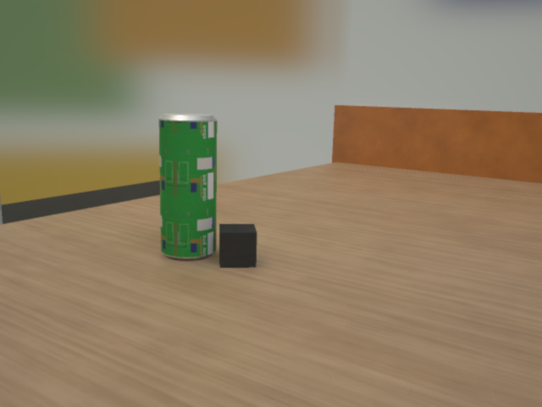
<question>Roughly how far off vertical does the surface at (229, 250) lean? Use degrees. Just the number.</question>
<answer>0</answer>
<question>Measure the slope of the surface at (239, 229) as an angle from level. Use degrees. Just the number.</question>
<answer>2</answer>
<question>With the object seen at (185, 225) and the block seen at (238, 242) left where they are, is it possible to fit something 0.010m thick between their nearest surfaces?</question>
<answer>no</answer>
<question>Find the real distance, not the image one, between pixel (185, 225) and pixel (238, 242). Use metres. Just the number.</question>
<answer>0.052</answer>
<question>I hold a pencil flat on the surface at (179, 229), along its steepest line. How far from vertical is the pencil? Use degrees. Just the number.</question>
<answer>0</answer>
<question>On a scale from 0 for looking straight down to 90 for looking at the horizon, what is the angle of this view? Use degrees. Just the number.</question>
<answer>78</answer>
